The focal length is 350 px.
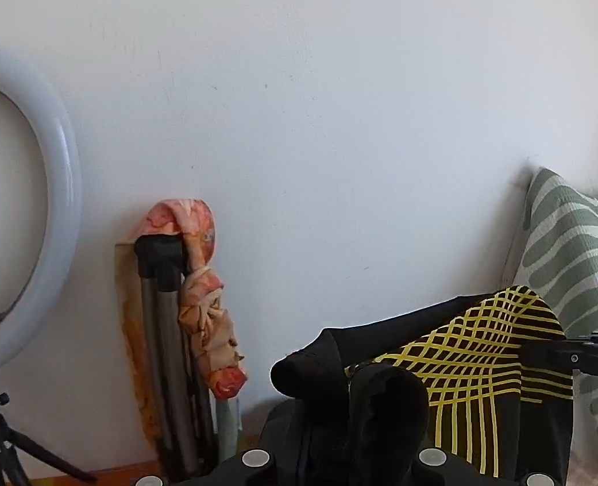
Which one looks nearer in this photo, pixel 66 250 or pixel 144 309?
pixel 66 250

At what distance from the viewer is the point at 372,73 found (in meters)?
0.341

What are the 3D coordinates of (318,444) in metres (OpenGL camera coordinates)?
(0.004, -0.054, -0.083)

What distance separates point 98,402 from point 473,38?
0.646 m

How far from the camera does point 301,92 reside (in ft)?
1.040

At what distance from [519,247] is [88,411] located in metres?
0.708

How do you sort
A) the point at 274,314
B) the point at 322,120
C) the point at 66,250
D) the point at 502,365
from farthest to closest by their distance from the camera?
the point at 274,314, the point at 322,120, the point at 66,250, the point at 502,365

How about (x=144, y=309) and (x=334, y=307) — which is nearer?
(x=144, y=309)

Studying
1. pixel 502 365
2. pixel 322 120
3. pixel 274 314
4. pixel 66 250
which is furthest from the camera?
pixel 274 314

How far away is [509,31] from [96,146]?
0.562 metres

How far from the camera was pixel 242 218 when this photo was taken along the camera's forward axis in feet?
1.094

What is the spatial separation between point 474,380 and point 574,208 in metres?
0.517

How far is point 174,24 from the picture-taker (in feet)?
0.799

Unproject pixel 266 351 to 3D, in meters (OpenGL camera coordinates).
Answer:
(-0.040, -0.127, -0.399)

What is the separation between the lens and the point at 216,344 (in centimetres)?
28.6

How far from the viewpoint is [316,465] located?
0.256ft

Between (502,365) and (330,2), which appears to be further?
(330,2)

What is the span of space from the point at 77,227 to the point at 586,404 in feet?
2.416

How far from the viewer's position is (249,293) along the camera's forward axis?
0.364 metres

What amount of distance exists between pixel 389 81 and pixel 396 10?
91 mm

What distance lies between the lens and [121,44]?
0.230 metres

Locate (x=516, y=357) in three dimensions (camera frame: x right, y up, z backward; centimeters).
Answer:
(12.7, -6.4, -16.9)

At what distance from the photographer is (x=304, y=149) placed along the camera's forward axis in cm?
33.9
